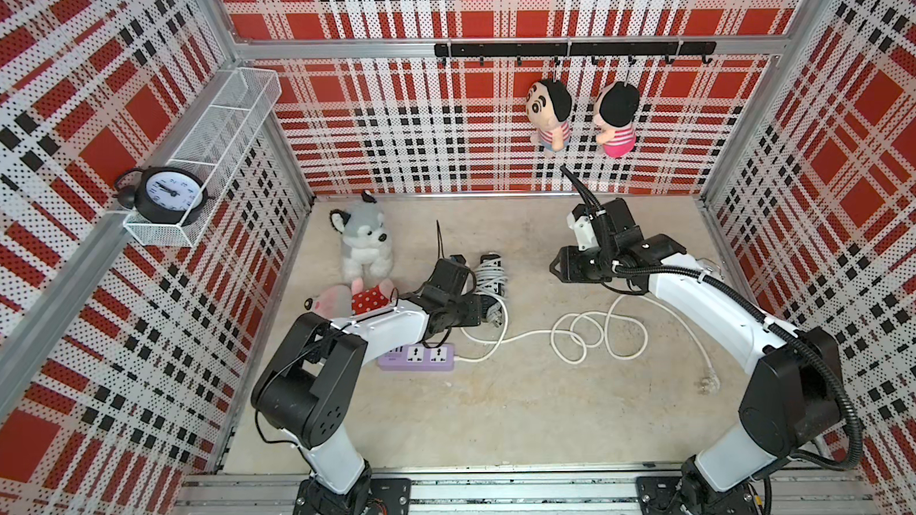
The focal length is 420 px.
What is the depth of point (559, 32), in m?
0.912
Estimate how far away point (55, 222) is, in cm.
55.3
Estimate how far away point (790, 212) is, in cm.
94.6
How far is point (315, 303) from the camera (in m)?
0.941
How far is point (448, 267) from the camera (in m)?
0.750
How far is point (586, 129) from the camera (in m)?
1.125
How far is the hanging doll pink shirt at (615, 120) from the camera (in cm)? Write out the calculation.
Actual span ≈ 17.7 cm
Edges: (612, 158), (618, 81)
Span in the image = √((618 - 612)² + (158 - 81)²) = 77 px
Distance = focal length · actual span / span in the image = 420 · 17.7 / 77 = 96.5 cm
